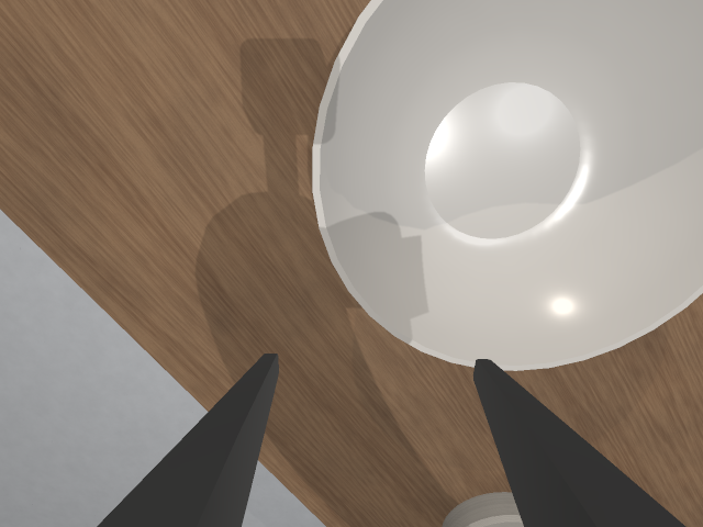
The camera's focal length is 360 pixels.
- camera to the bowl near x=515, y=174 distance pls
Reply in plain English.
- The estimated depth of the bowl near x=515, y=174 from the camera is 18.2 centimetres.
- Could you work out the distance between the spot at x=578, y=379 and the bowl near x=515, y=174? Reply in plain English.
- The spot at x=578, y=379 and the bowl near x=515, y=174 sit about 14.5 centimetres from each other.
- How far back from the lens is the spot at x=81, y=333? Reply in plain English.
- The spot at x=81, y=333 is at a depth of 109.7 centimetres.
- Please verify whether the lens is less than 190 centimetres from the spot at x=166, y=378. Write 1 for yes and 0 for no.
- 1
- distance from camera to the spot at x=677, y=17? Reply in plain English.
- The camera sees the spot at x=677, y=17 at a depth of 13.5 centimetres.
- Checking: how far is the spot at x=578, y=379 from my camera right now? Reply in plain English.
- The distance between the lens and the spot at x=578, y=379 is 23.2 centimetres.
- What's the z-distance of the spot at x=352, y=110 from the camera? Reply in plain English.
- From where the picture was taken, the spot at x=352, y=110 is about 14.6 centimetres away.
